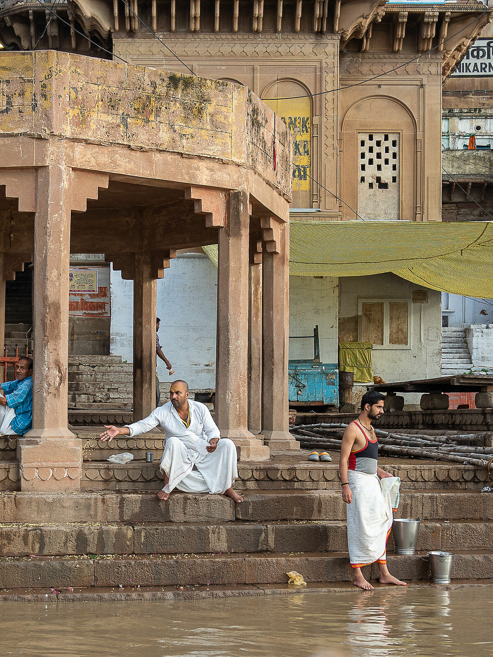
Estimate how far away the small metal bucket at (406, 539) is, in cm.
812.5
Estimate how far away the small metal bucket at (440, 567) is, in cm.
787.9
